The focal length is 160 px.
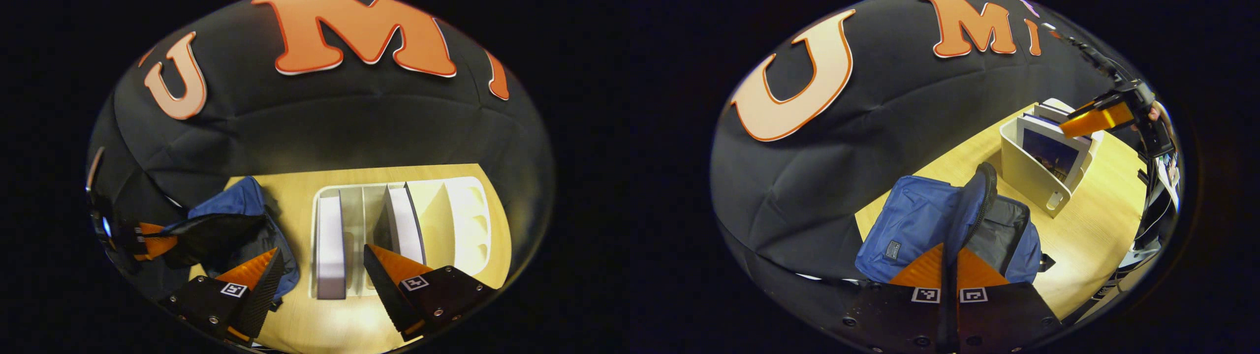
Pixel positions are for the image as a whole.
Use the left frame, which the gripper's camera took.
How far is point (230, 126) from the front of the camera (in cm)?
33.6

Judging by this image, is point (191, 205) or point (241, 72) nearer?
point (241, 72)

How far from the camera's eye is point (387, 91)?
0.231 m

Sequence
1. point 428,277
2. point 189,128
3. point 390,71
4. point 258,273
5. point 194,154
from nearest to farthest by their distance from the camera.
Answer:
point 428,277
point 258,273
point 390,71
point 189,128
point 194,154

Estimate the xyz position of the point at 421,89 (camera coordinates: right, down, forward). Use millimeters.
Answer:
(210, -205, 207)

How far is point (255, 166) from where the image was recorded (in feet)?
1.643

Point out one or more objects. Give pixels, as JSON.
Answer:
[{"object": "bookshelf", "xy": [462, 206]}, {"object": "schoolbag", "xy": [236, 201]}]

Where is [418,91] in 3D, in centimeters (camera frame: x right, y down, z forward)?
(20.4, -20.1, 21.4)

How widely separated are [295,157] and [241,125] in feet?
0.619

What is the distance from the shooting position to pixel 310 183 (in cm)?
60.2

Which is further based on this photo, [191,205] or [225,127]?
[191,205]

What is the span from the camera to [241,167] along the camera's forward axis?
495 millimetres

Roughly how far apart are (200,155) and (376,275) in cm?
53.8

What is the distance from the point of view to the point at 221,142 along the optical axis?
0.378m

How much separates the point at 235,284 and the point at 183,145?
480mm

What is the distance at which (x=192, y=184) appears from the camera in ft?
1.667

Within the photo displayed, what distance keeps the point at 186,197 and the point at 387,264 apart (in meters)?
0.814

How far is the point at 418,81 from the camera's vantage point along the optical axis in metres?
0.190
